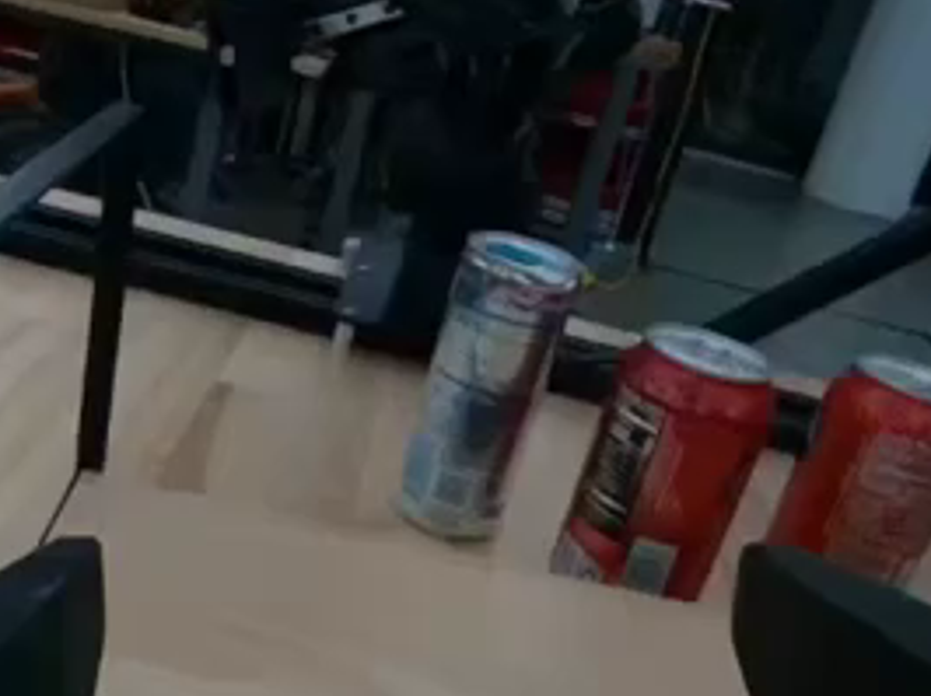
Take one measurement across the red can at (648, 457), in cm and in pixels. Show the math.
Actual size ≈ 6.3 cm
Edges: (595, 437), (743, 492)
Size in the image = √((743 - 595)² + (492 - 437)²) = 158 px
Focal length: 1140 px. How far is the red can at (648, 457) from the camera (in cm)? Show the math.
Depth = focal length · actual size / size in the image = 1140 · 6.3 / 158 = 45.5 cm
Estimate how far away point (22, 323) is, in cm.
66.2
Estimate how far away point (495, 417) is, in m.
0.512
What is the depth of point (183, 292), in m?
0.765
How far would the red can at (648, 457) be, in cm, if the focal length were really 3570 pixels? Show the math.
Depth = focal length · actual size / size in the image = 3570 · 6.3 / 158 = 142.3 cm
